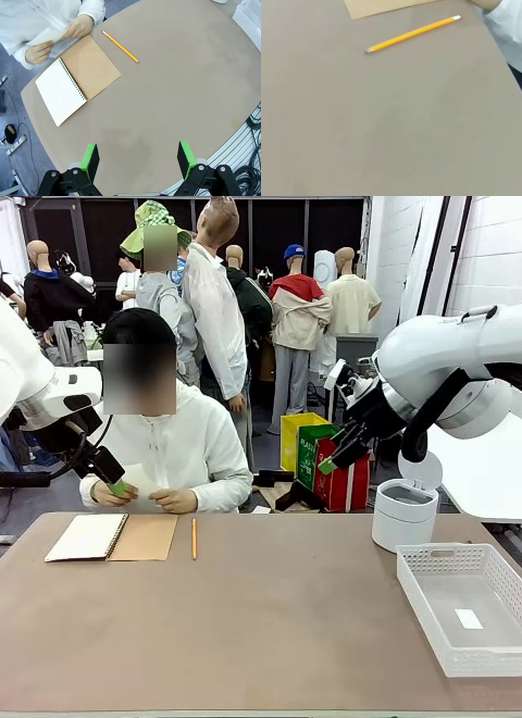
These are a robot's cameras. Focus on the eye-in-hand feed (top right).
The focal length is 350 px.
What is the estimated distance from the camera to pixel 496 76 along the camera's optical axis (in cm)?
55.4

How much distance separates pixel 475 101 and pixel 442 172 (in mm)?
127

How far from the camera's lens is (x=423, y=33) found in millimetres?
569

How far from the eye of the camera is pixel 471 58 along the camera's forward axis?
0.562 metres

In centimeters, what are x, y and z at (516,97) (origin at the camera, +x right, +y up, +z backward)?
(19.9, 0.3, -54.3)

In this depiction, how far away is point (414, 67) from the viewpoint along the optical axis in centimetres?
53.8

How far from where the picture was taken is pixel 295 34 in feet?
1.754

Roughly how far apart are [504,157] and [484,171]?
0.042 meters

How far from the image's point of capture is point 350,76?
51.5 cm

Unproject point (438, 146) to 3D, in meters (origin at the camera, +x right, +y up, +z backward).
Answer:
(0.065, -0.067, -0.487)

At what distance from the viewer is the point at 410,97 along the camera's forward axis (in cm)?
51.4

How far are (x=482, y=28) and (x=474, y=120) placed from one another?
176 millimetres

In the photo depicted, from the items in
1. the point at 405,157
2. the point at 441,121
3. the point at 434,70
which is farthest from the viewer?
the point at 434,70

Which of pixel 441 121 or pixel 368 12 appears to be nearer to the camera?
pixel 441 121

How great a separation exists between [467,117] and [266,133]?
0.287m

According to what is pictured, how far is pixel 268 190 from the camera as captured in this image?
0.427 m

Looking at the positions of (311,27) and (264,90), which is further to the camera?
(311,27)

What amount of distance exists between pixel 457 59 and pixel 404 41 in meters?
0.089

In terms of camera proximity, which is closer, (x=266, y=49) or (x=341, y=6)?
(x=266, y=49)

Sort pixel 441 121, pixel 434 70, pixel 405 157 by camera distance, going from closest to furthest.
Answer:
pixel 405 157 → pixel 441 121 → pixel 434 70

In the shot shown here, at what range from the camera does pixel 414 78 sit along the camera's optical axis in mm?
530

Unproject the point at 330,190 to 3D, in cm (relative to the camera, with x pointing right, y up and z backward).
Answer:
(-8.0, -11.7, -43.9)

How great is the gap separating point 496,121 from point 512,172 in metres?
0.081
